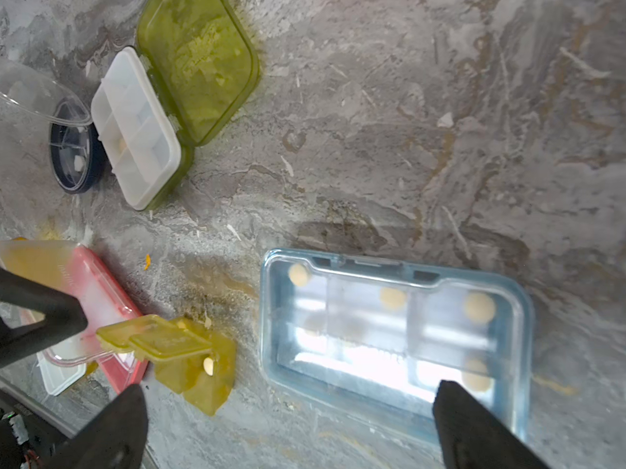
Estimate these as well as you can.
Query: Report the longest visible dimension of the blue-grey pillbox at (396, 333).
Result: 117 millimetres
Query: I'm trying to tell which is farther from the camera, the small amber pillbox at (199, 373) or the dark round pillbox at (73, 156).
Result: the dark round pillbox
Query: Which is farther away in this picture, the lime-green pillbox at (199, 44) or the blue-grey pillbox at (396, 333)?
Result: the lime-green pillbox
